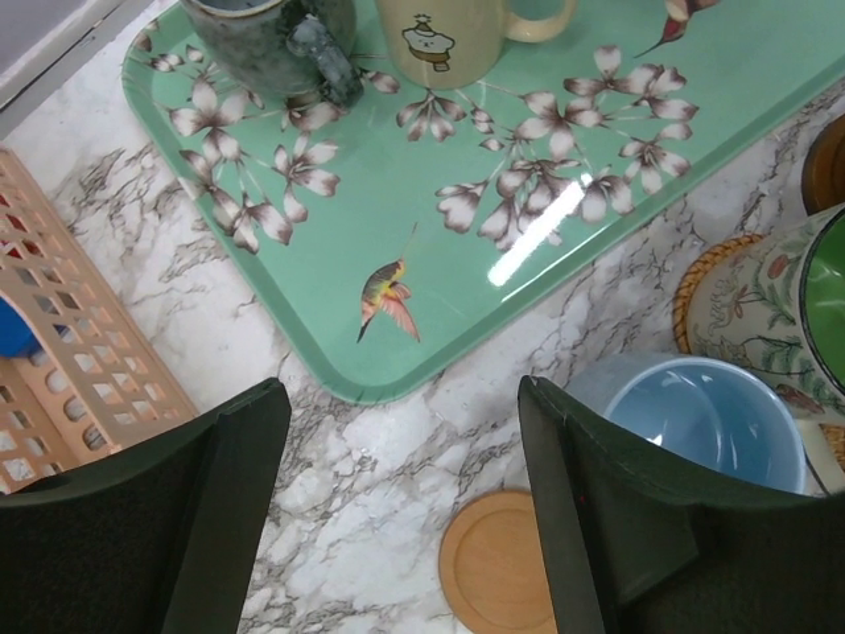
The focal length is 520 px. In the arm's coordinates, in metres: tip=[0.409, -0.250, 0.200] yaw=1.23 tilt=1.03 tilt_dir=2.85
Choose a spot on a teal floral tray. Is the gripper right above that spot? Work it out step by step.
Teal floral tray: pixel (398, 225)
Where the gripper would land: (439, 396)
Offset right in the image ~ -0.025 m
Offset up in the image ~ 0.110 m
Image right, in the arm's axes = (cos(yaw), sin(yaw)) = (cos(1.23), sin(1.23)) = (0.334, 0.942)
Image up, in the arm's axes = (-sin(yaw), cos(yaw)) = (-0.942, 0.334)
Move = offset right * image right + offset up * image up = -0.025 * (0.334, 0.942) + 0.110 * (-0.942, 0.334) = (-0.112, 0.013) m
Target = tip + move = (0.409, -0.250) + (-0.112, 0.013) = (0.297, -0.237) m
Distance to move = sqrt((-0.112)**2 + 0.013**2) = 0.113 m
Lined up (within 0.02 m)? 0.113 >= 0.02, so no
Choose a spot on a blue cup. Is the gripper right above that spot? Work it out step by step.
Blue cup: pixel (696, 406)
Where the gripper would land: (439, 396)
Offset right in the image ~ 0.150 m
Offset up in the image ~ -0.007 m
Image right, in the arm's axes = (cos(yaw), sin(yaw)) = (cos(1.23), sin(1.23)) = (0.334, 0.942)
Image up, in the arm's axes = (-sin(yaw), cos(yaw)) = (-0.942, 0.334)
Move = offset right * image right + offset up * image up = 0.150 * (0.334, 0.942) + (-0.007) * (-0.942, 0.334) = (0.057, 0.139) m
Target = tip + move = (0.409, -0.250) + (0.057, 0.139) = (0.466, -0.111) m
Distance to move = sqrt(0.057**2 + 0.139**2) = 0.150 m
Lined up (within 0.02 m)? 0.150 >= 0.02, so no
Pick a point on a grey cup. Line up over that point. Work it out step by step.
Grey cup: pixel (283, 46)
Where the gripper would land: (439, 396)
Offset right in the image ~ -0.080 m
Offset up in the image ~ 0.189 m
Image right, in the arm's axes = (cos(yaw), sin(yaw)) = (cos(1.23), sin(1.23)) = (0.334, 0.942)
Image up, in the arm's axes = (-sin(yaw), cos(yaw)) = (-0.942, 0.334)
Move = offset right * image right + offset up * image up = -0.080 * (0.334, 0.942) + 0.189 * (-0.942, 0.334) = (-0.205, -0.012) m
Target = tip + move = (0.409, -0.250) + (-0.205, -0.012) = (0.204, -0.262) m
Distance to move = sqrt((-0.205)**2 + (-0.012)**2) = 0.205 m
Lined up before the move (within 0.02 m)? 0.205 >= 0.02, so no
